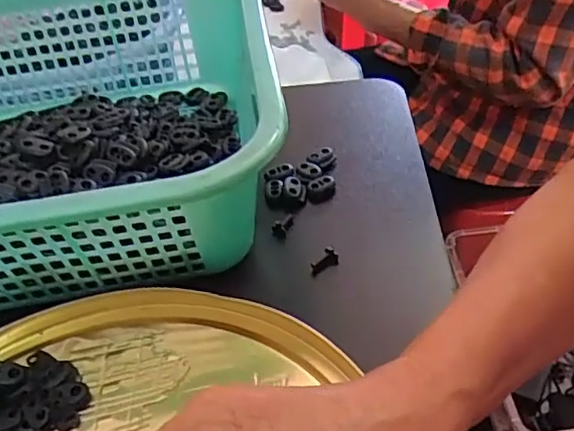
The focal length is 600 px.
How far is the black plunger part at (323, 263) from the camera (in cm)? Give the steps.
Endpoints: (310, 267), (337, 253)
Real size ≈ 2.0 cm
Size in pixels = √((337 - 310)² + (267 - 253)²) = 30 px
Depth = focal length · real size / size in pixels = 600 · 2.0 / 30 = 40.0 cm
